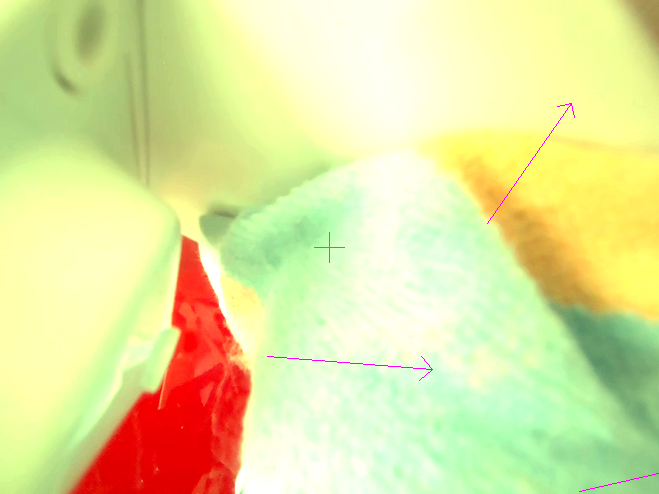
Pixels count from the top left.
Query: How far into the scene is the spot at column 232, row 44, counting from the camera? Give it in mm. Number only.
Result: 48
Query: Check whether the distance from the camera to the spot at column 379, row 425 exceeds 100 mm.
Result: no
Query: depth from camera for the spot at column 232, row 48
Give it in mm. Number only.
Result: 49
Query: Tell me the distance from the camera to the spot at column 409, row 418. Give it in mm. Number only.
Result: 61
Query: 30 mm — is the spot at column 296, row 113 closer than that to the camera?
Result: no
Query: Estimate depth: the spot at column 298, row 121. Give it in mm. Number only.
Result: 56
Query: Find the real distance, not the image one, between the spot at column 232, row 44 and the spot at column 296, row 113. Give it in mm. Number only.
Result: 15
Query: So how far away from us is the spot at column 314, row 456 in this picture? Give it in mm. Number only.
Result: 62
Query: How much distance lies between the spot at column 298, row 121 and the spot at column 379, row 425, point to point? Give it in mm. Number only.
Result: 62
